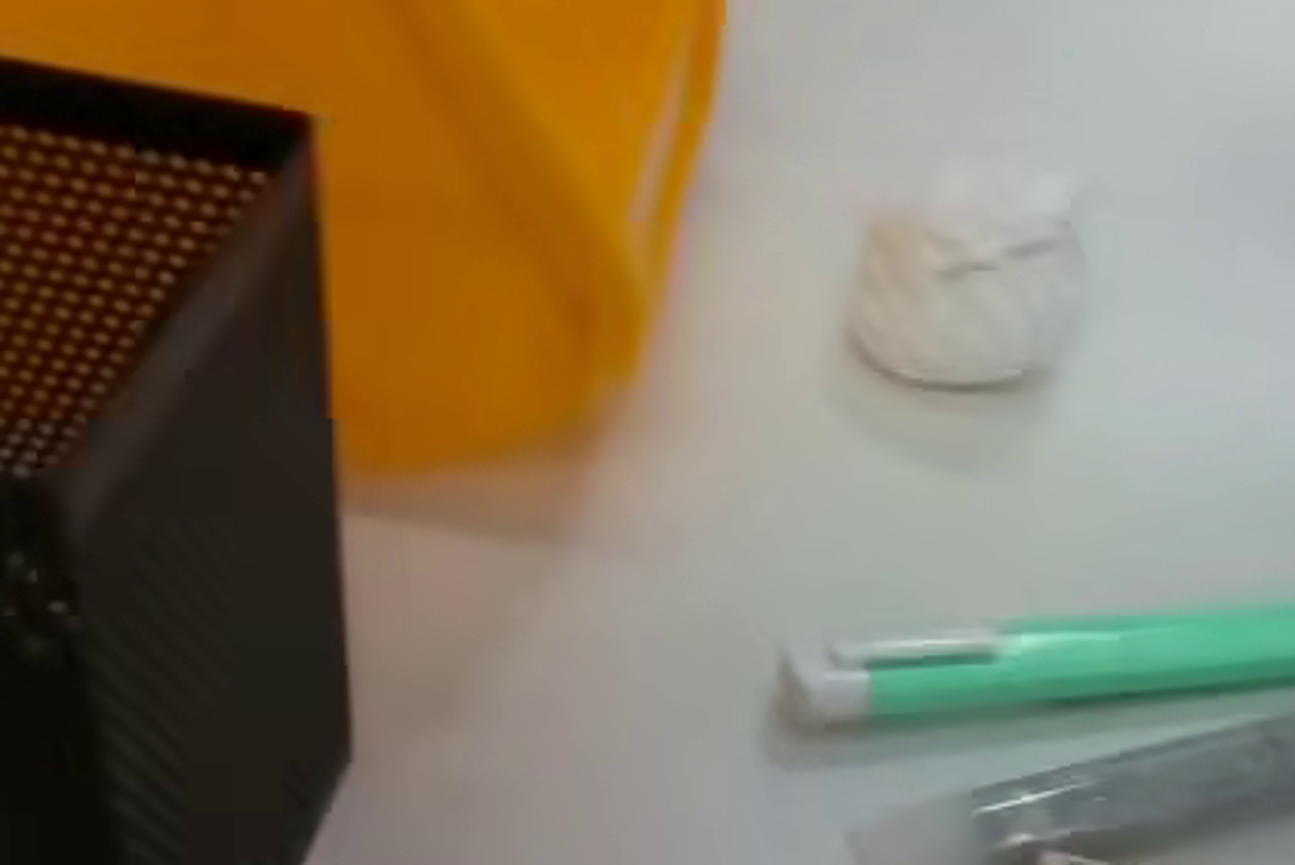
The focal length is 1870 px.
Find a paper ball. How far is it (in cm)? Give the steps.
Location: (967, 281)
Edges: (856, 260), (1084, 295)
Size in pixels = √((1084 - 856)² + (295 - 260)²) = 231 px
Actual size ≈ 5.2 cm
Distance = focal length · actual size / size in pixels = 1870 · 5.2 / 231 = 42.1 cm
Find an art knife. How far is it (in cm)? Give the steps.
Location: (1127, 660)
Edges: (1112, 618), (1120, 700)
Size in pixels = √((1120 - 1112)² + (700 - 618)²) = 82 px
Actual size ≈ 1.4 cm
Distance = focal length · actual size / size in pixels = 1870 · 1.4 / 82 = 31.9 cm
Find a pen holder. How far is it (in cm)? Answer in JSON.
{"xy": [106, 601], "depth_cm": 18.7}
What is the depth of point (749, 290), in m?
0.410
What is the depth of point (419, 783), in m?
0.286
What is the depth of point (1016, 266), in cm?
42.8
